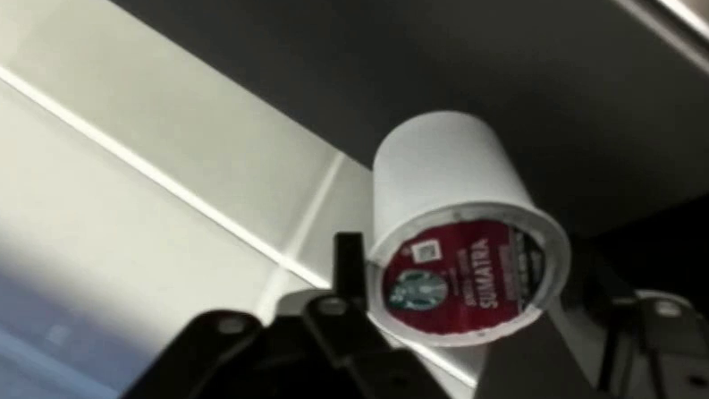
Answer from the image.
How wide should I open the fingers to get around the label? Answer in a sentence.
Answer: It measures about 3.9 centimetres.
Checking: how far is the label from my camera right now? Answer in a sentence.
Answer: The label sits about 15.5 centimetres away.
